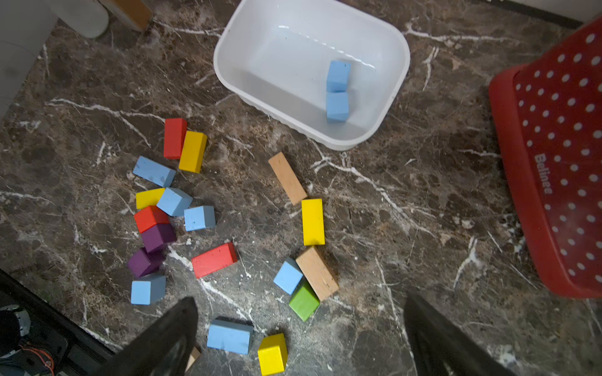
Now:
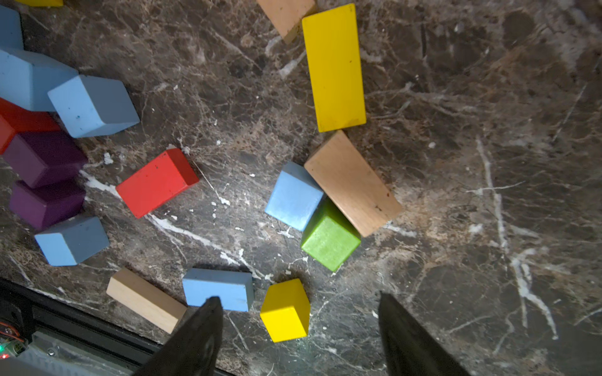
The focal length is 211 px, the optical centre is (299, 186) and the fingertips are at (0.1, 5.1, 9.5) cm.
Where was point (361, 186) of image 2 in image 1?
[320, 273]
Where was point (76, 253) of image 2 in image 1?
[151, 297]
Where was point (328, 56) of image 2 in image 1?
[310, 215]
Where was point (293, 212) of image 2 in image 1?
[287, 283]
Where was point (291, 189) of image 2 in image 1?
[288, 270]
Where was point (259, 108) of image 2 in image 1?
[277, 228]
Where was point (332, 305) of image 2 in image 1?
[302, 357]
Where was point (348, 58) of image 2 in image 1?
[318, 217]
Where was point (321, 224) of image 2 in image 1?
[300, 292]
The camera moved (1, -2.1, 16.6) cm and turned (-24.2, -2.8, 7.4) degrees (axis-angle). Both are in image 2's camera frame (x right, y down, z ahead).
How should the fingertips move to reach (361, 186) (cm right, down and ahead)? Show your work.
Same point in image 1: (320, 273)
Lens distortion: small
Without the rotation = (320, 273) rotated by (24.2, 2.8, -7.4) degrees = (333, 176)
Disparity in x = 333 − 361 = -28 px
Pixels from centre = 333 − 299 = 34 px
Depth = (focal length × move right − pixels from centre × move ahead) ÷ disparity = (211 × 1 − 34 × 16.6) ÷ (-28) = (211 − 564.4) ÷ (-28) = -353.4 ÷ (-28) = 12.6 cm
Right of the camera = (x − centre x) × depth ÷ focal length = (361 − 299) × 12.6 ÷ 211 = 3.7 cm
Down from the camera = (y − centre y) × depth ÷ focal length = (186 − 186) × 12.6 ÷ 211 = 0.0 cm
Offset = (right, down, depth) − fingertips = (3.7, 0.0, 12.6) − (0.1, 5.1, 9.5) = (3.6, -5.1, 3.1) cm
Between the fingers? no
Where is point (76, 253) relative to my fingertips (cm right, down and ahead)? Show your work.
Same point in image 1: (151, 297)
Lens distortion: small
Without the rotation = (151, 297) rotated by (24.2, 2.8, -7.4) degrees = (191, 212)
Disparity in x = 191 − 76 = 115 px
Pixels from centre = 191 − 299 = -108 px
Depth = (focal length × move right − pixels from centre × move ahead) ÷ disparity = (211 × 1 − (-108) × 16.6) ÷ 115 = (211 − (-1792.8)) ÷ 115 = 2003.8 ÷ 115 = 17.4 cm
Right of the camera ≈ -18.5 cm
Down from the camera ≈ 5.2 cm
Offset = (right, down, depth) − fingertips = (-18.5, 5.2, 17.4) − (0.1, 5.1, 9.5) = (-18.6, 0.1, 7.9) cm
Between the fingers? no
